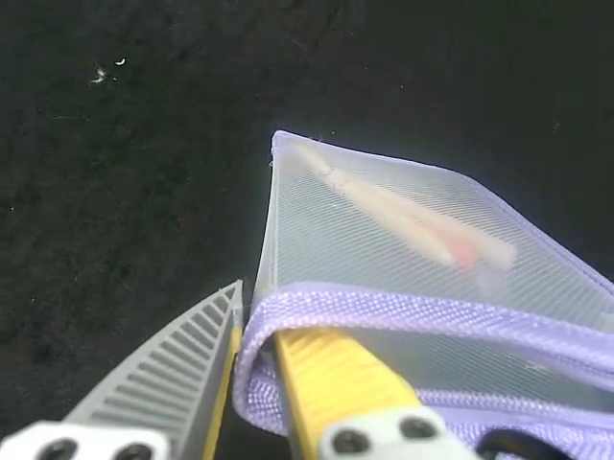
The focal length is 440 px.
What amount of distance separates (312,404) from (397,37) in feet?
0.928

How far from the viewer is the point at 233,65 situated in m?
0.286

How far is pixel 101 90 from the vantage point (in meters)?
0.272

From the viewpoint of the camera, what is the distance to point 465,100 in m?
0.314

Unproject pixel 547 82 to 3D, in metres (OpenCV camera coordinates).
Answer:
(0.186, -0.105, 0.325)

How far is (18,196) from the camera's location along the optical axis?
0.265 meters

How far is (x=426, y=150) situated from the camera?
31.0 centimetres

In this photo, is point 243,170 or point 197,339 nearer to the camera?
point 197,339

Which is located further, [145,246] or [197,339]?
[145,246]

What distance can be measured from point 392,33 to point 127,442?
30.3cm

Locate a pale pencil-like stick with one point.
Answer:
(407, 219)

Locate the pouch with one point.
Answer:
(404, 259)

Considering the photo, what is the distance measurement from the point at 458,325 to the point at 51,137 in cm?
25.8

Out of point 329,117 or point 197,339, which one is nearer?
point 197,339

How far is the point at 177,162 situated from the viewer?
281mm

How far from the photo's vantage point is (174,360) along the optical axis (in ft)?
0.316

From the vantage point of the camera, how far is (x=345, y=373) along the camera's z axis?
0.094 metres

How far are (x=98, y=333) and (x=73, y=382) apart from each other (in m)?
0.033

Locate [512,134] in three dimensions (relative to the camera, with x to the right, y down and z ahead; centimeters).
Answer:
(15.8, -6.6, 32.1)
